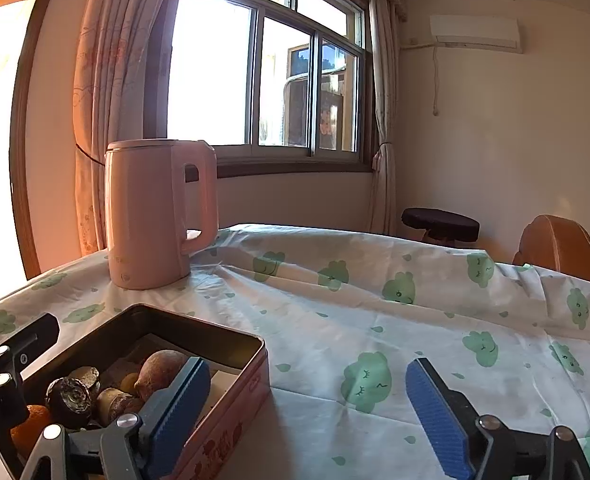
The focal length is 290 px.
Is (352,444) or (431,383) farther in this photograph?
(352,444)

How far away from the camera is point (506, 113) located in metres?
1.729

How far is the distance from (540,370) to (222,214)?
1333 millimetres

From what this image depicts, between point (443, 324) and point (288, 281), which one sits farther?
point (288, 281)

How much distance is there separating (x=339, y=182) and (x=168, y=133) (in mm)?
1226

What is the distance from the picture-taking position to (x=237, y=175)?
1.383 m

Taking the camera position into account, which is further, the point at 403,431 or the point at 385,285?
the point at 385,285

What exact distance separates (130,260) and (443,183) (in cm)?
242.3

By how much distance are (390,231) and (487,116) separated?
1.342 m

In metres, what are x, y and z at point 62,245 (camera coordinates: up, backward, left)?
(0.016, -0.799, 0.832)

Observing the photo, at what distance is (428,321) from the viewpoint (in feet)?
1.003

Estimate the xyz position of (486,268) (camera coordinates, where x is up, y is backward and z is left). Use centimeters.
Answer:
(-3.1, -34.2, -26.8)

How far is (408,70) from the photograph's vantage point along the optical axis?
2181mm

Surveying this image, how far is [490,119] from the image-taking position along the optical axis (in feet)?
6.036

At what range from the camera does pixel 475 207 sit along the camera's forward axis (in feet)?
6.787

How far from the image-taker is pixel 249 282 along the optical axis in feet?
1.280

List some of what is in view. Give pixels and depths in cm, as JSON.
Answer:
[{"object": "dark stool", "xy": [440, 223], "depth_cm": 180.9}, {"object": "pink electric kettle", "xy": [156, 213], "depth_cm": 37.7}, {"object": "pink rectangular tin", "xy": [226, 425], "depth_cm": 14.6}, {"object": "brown round fruit", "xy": [162, 368], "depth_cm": 16.6}]

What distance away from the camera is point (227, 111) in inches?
53.87
